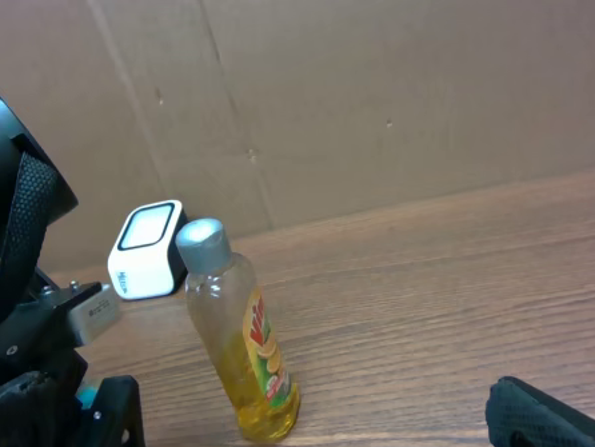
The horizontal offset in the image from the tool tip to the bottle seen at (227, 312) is 3.5 centimeters left.
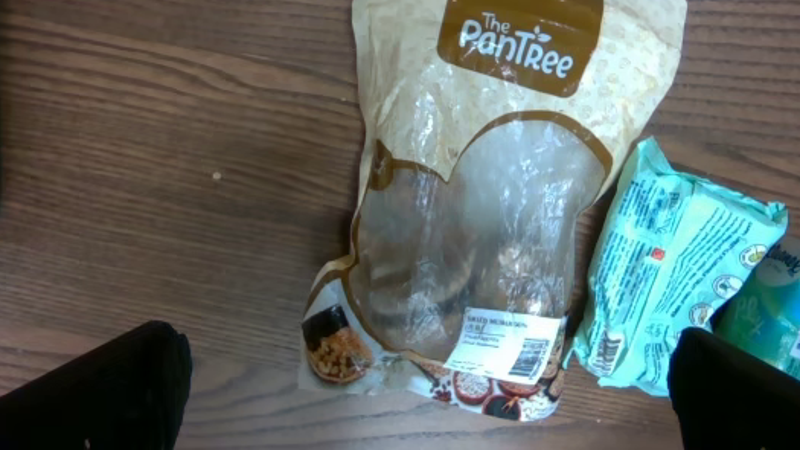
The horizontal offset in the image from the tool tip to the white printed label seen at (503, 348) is 3.8 centimeters right.
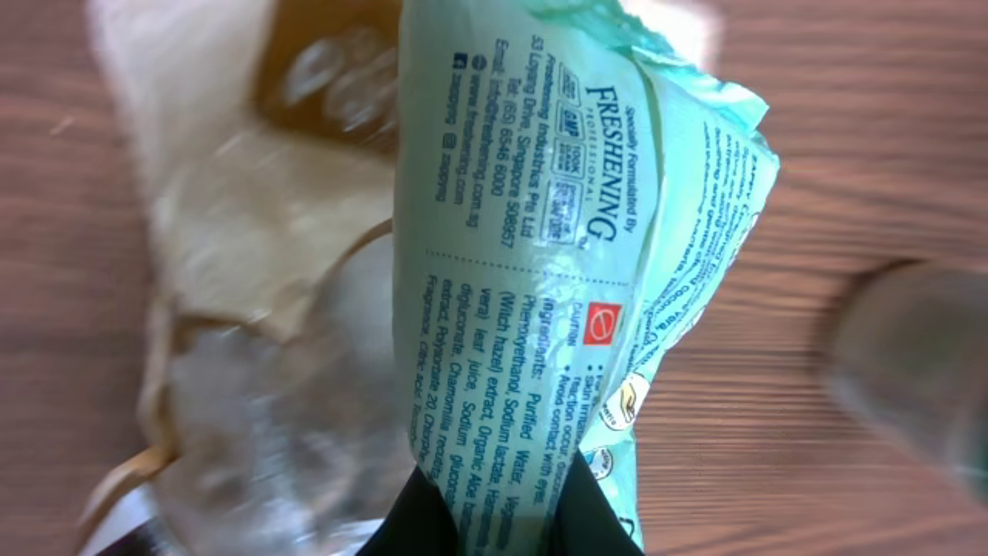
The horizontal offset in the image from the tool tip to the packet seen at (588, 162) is 1.2 centimeters right.
